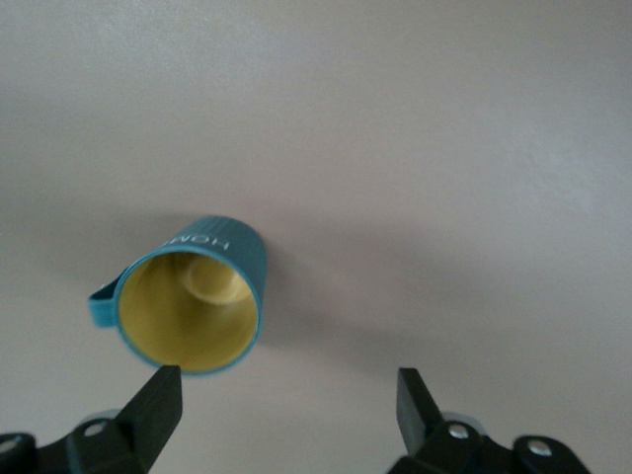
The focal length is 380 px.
In this picture, how far from the camera is the cup @ 193,296 in mm? Digits only.
=> 306
Judging from the image, how far is the cup @ 193,296 from point 502,191 in mm? Digits only.
=> 264
depth of point 113,149
Use mm. Digits only.
=> 284
